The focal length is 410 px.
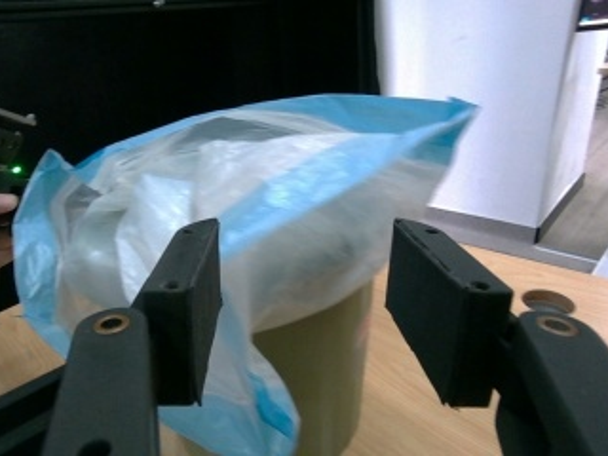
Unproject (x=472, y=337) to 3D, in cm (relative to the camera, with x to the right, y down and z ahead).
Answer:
(2.9, 1.9, 7.4)

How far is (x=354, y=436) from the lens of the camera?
338 millimetres

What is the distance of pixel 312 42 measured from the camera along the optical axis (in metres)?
1.566

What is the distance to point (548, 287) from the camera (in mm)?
499

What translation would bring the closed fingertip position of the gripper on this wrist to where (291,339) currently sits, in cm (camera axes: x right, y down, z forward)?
(-0.7, 5.8, 12.7)

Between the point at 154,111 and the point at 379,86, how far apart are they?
0.949 m

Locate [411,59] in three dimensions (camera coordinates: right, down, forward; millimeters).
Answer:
(450, -712, 1788)

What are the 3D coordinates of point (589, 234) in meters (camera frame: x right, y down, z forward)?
(1.173, 0.027, 1.801)

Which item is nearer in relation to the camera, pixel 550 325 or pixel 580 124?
pixel 550 325

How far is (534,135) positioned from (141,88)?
1445mm

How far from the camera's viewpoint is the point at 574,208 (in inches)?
79.64

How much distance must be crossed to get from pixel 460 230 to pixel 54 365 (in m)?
1.776

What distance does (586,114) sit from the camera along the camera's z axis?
1.939 m

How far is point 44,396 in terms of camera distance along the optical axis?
0.199ft

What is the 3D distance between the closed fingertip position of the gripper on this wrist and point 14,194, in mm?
317

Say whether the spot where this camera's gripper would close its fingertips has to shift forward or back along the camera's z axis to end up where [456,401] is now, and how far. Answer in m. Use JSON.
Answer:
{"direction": "back", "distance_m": 0.034}

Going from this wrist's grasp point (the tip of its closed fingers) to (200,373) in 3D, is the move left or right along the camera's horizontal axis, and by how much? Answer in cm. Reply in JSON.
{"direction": "left", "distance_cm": 1.8}

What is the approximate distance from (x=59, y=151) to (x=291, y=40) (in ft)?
3.118

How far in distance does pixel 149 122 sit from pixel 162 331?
1421 millimetres

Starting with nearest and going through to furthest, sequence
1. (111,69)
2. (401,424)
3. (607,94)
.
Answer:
(401,424)
(111,69)
(607,94)

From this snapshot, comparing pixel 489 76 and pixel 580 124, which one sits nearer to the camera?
pixel 489 76

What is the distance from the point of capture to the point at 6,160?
34.8 centimetres

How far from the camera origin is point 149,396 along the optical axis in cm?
5.1

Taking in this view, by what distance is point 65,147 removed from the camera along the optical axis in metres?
1.167

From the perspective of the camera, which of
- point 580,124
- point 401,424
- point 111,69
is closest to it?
point 401,424

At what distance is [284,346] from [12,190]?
0.262 metres
